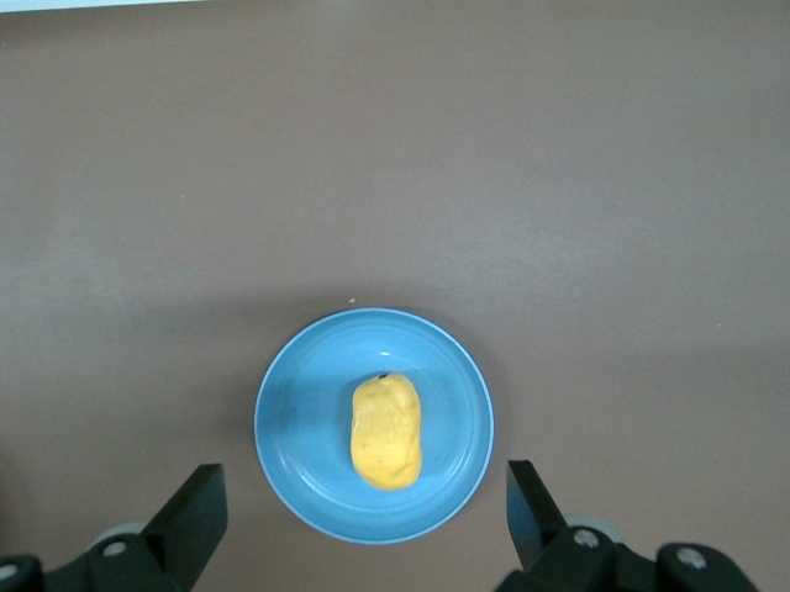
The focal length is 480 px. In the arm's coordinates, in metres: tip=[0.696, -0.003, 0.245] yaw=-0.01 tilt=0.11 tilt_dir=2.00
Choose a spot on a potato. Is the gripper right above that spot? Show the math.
Potato: at (386, 432)
Spot straight below the gripper: (396, 362)
Error right in the image ≈ -0.006 m
Error up in the image ≈ -0.046 m
Image right, in the arm's axes = (cos(yaw), sin(yaw)) = (cos(-0.01), sin(-0.01)) = (1.000, -0.010)
Image up, in the arm's axes = (-sin(yaw), cos(yaw)) = (0.010, 1.000)
Move = error right × image right + error up × image up = -0.006 × (1.000, -0.010) + (-0.046) × (0.010, 1.000) = (-0.006, -0.046) m
Goal = tip + move = (0.696, -0.003) + (-0.006, -0.046) = (0.690, -0.049) m
Length of the move = √((-0.006)² + (-0.046)²) = 0.046 m
Lined up (within 0.02 m)? 0.046 ≥ 0.02, so no
